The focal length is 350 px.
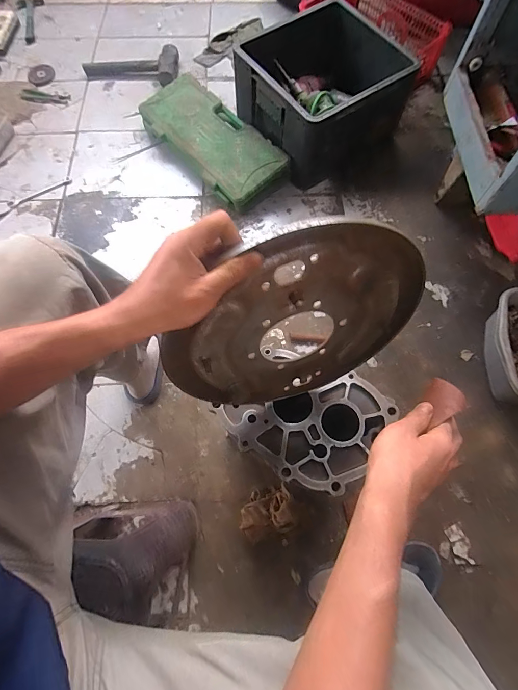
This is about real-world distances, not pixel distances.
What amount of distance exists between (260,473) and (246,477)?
3.2 centimetres

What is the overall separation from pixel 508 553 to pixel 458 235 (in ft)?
2.421

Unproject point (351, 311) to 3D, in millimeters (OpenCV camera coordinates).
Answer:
(103, -38, 387)

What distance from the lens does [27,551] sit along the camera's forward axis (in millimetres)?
343

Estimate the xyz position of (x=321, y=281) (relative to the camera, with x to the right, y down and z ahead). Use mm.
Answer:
(60, -61, 335)

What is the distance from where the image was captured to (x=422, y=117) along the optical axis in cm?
112.4

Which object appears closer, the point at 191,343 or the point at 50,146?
the point at 191,343

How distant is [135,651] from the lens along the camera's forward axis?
331 mm

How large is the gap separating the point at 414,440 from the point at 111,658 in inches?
13.54

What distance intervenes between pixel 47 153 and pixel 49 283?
1.011 m

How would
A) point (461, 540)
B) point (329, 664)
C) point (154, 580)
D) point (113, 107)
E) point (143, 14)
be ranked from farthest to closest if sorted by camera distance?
point (143, 14) > point (113, 107) > point (461, 540) > point (154, 580) > point (329, 664)

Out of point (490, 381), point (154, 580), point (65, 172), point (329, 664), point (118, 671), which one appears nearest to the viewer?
point (329, 664)

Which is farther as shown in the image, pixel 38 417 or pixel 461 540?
pixel 461 540

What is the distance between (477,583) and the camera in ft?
2.183

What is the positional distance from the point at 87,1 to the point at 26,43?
33.2 cm

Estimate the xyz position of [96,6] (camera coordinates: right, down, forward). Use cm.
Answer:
(-64.1, -133.3, 136.6)

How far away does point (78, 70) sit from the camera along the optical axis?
1216mm

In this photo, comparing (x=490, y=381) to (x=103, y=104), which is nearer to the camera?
(x=490, y=381)

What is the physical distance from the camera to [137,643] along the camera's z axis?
0.339 meters

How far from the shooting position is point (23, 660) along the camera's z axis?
9.81 inches

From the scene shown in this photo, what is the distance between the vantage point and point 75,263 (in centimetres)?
37.5

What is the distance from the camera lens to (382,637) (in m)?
0.227
